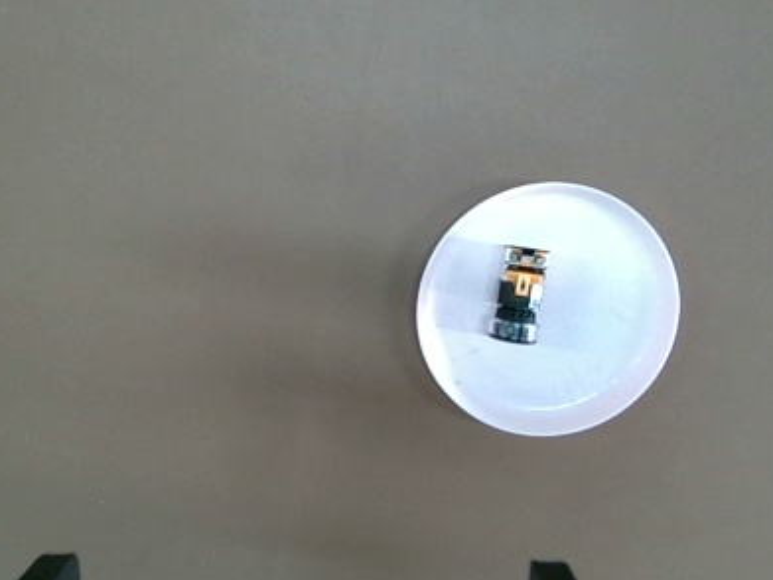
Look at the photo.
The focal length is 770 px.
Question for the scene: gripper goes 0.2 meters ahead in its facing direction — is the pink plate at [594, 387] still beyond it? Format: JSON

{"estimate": true}

